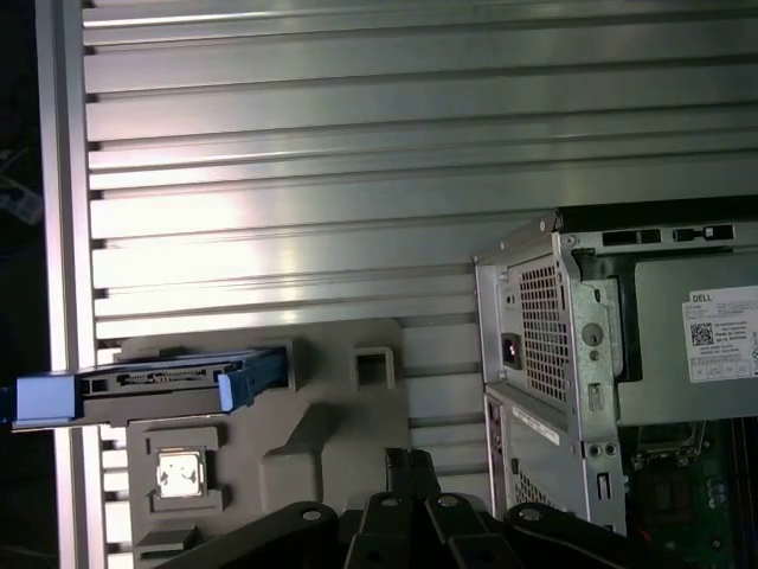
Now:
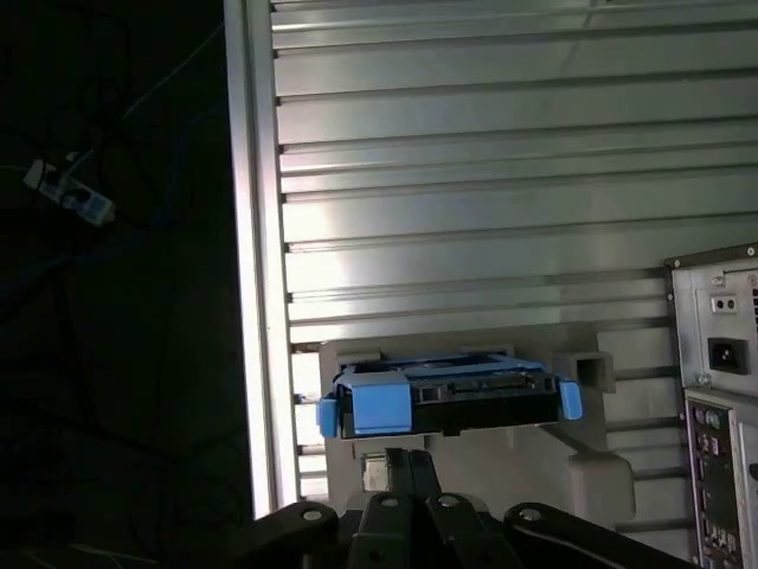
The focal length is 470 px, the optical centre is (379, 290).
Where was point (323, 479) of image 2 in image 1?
[125, 475]
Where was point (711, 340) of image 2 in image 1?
[503, 336]
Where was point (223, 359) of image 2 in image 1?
hidden
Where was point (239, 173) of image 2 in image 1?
[48, 170]
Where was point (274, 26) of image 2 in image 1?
[86, 23]
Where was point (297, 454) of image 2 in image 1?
[102, 451]
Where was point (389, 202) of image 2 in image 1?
[196, 198]
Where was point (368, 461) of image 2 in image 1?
[162, 456]
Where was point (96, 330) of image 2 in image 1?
[30, 329]
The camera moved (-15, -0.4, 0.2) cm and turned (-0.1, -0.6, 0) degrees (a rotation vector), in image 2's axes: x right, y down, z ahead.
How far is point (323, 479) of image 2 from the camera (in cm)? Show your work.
Same point in image 1: (125, 475)
Lens distortion: small
Without the rotation = (125, 475) rotated by (0.1, 0.6, 0) degrees = (131, 473)
Shift in x = 131 - 323 = -192 px
Pixels from centre = 131 - 379 = -248 px
Depth = (focal length * move right - pixels from centre * move ahead) / shift = (470 * (-15) - (-248) * 0.2) / (-192) = (-7050 - (-49.6)) / (-192) = -7000.4 / (-192) = 36.5 cm
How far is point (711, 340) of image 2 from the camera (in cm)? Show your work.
Same point in image 1: (503, 336)
Lens distortion: small
Without the rotation = (503, 336) rotated by (0.1, 0.6, 0) degrees = (508, 335)
Shift in x = 508 - 711 = -203 px
Pixels from centre = 508 - 379 = 129 px
Depth = (focal length * move right - pixels from centre * move ahead) / shift = (470 * (-15) - 129 * 0.2) / (-203) = (-7050 - 25.8) / (-203) = -7075.8 / (-203) = 34.9 cm
